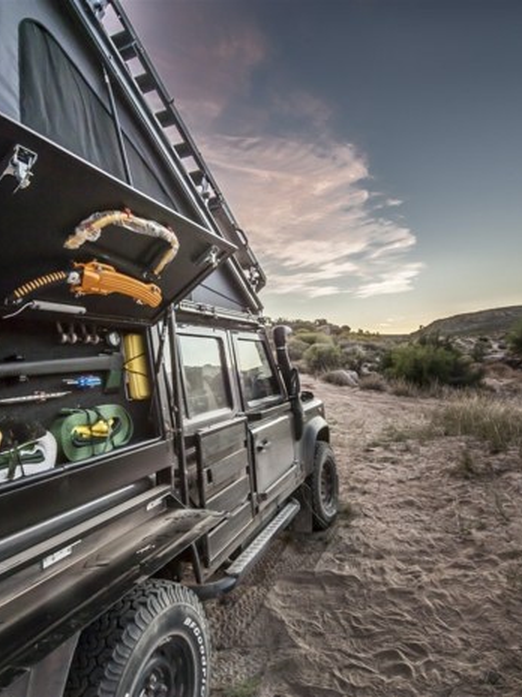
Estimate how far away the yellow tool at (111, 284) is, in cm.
183.2
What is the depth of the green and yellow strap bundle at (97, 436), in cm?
206.2
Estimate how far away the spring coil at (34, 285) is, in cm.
168.6
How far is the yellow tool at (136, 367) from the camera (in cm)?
239.3
